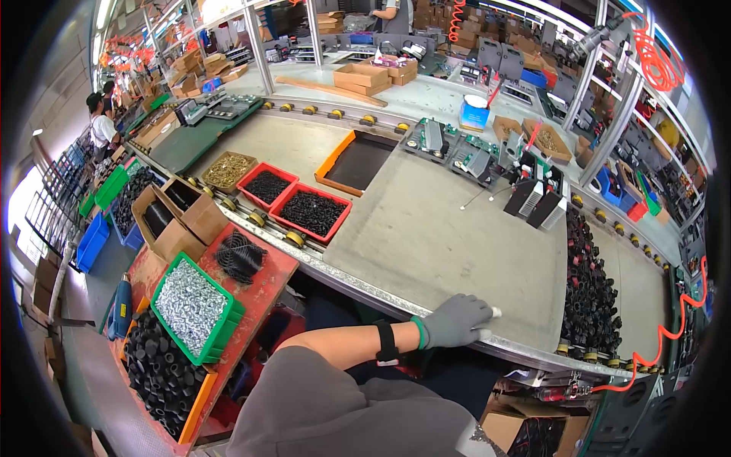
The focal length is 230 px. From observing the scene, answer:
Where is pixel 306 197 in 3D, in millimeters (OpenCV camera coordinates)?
(-162, -83, 624)

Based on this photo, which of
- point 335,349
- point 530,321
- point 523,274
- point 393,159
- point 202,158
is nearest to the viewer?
point 335,349

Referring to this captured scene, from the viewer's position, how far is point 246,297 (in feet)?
1.510

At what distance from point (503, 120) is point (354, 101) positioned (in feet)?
2.007

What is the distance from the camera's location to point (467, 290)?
0.444 meters

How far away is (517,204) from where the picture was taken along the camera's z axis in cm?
50.7

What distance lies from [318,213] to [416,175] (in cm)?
28.1

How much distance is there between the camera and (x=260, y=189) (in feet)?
2.251

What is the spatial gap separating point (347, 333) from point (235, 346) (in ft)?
0.894

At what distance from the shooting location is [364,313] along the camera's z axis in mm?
692

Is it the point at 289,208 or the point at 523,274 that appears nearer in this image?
the point at 523,274

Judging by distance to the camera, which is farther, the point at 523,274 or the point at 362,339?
the point at 523,274

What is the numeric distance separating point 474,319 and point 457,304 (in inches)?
1.70

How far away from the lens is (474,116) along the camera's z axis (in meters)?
0.688

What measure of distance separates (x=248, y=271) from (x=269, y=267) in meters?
0.053

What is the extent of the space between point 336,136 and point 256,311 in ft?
2.321

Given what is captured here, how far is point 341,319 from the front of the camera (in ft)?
2.158

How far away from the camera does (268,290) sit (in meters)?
0.468

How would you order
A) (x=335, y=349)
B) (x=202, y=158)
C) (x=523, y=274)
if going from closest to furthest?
1. (x=335, y=349)
2. (x=523, y=274)
3. (x=202, y=158)

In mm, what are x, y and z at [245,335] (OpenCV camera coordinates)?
(-254, 228, 409)

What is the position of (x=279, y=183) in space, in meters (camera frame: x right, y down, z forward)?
(-0.269, -0.138, 0.693)

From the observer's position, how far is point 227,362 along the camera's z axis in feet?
1.225

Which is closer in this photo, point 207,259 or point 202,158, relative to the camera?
point 207,259
